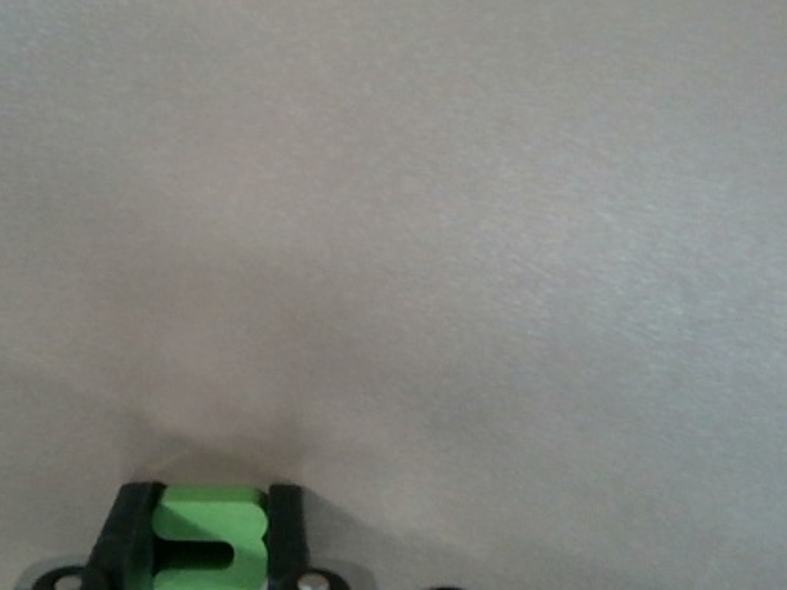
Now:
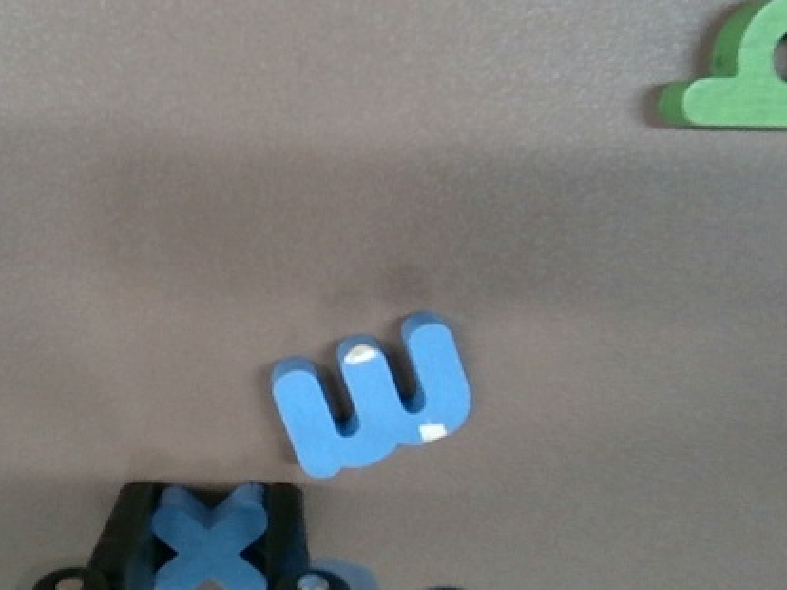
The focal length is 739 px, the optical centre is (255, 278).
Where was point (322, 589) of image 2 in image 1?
on the gripper
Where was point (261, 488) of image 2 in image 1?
moved
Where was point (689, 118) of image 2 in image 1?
out of view
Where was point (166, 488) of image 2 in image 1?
moved
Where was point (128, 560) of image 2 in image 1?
on the gripper
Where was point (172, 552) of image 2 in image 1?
moved
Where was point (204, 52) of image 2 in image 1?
out of view
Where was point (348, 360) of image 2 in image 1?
out of view
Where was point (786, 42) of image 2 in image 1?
out of view
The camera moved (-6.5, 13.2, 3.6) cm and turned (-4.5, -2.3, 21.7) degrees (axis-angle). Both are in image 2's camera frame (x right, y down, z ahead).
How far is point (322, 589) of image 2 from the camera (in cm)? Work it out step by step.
Match in image 1: it moves with the camera, so can't triangulate
Estimated depth: about 11.8 cm
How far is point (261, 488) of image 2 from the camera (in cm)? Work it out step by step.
Match in image 1: it moved, so can't triangulate
Estimated depth: about 15.3 cm
